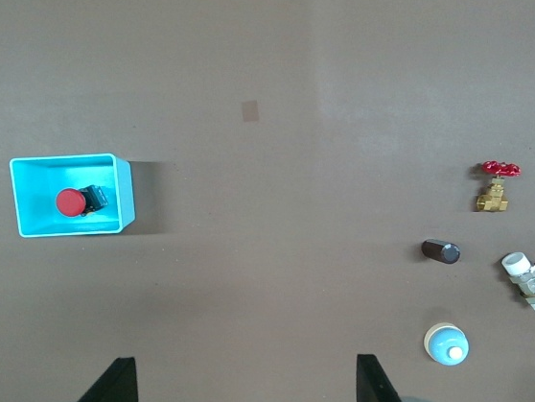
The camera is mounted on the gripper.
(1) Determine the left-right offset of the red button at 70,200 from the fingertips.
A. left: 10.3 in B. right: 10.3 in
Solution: A
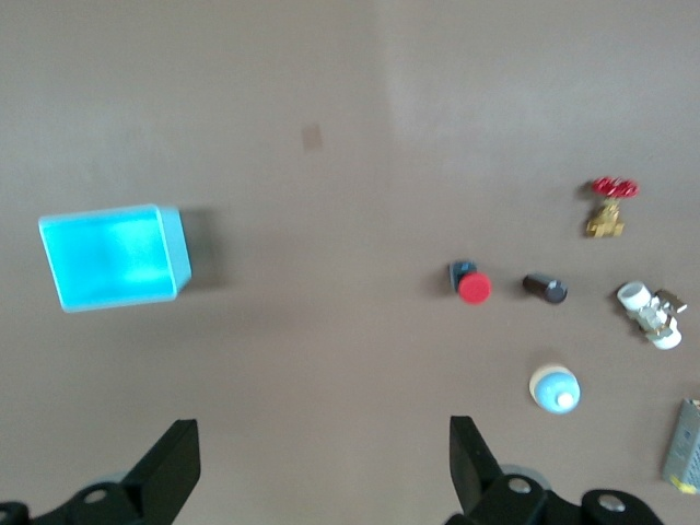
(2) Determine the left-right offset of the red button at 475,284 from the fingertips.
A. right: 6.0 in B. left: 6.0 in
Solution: A
